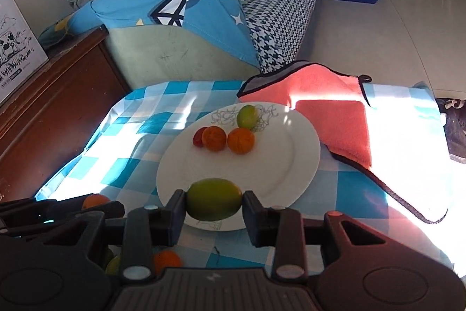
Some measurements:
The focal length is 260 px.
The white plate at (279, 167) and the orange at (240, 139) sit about 59 mm from each other.
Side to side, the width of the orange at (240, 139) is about 34 mm.
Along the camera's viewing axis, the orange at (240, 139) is 314 mm out.
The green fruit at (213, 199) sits 135 mm from the camera.
